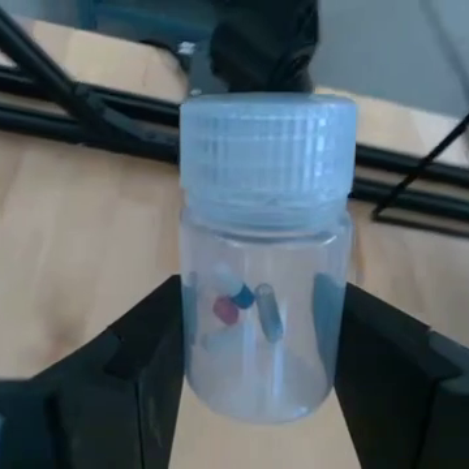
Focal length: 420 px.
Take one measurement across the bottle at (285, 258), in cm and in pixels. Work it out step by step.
True size ≈ 3.3 cm
Edges: (180, 258), (348, 258)
Size in the image = 348 - 180 = 168 px
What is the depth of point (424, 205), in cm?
48.2
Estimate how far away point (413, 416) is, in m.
0.063
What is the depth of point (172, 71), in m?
0.535
